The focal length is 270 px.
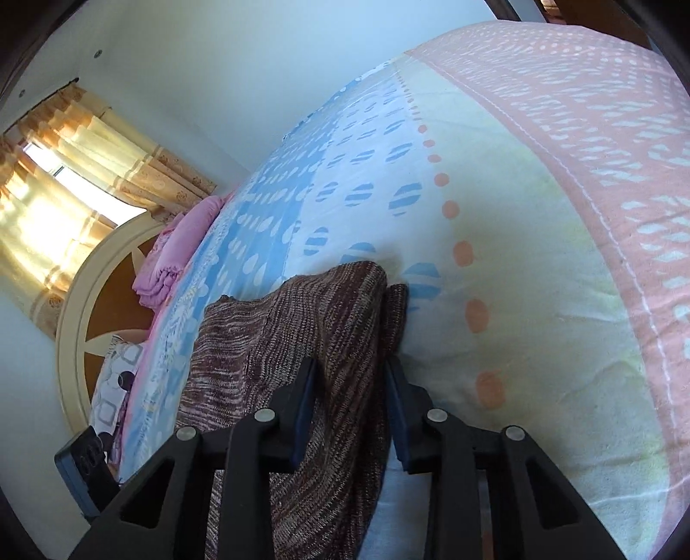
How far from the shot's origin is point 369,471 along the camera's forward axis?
90 millimetres

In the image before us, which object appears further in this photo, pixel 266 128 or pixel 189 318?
pixel 266 128

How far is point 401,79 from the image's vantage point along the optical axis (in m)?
0.395

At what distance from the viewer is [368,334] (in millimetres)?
115

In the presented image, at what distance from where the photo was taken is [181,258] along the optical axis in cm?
98.2

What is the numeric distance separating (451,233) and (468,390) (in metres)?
0.083

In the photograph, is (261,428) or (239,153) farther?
(239,153)

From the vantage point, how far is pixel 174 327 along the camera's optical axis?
54.4 centimetres

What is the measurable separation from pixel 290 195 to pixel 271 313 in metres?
0.278

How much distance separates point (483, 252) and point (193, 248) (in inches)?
47.88

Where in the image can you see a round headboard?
[99,310]

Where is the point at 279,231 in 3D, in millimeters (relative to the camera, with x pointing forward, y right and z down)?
(305, -82, -78)

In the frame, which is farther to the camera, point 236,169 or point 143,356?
point 236,169

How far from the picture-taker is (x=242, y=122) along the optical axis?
5.704ft

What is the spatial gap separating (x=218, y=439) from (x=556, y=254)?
14.4cm

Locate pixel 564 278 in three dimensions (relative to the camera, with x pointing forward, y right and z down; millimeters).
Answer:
(79, 86, -7)

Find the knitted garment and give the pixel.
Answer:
[328,328]

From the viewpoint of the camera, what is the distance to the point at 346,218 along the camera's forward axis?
214 millimetres

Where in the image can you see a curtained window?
(65,198)

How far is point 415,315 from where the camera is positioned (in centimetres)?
12.2
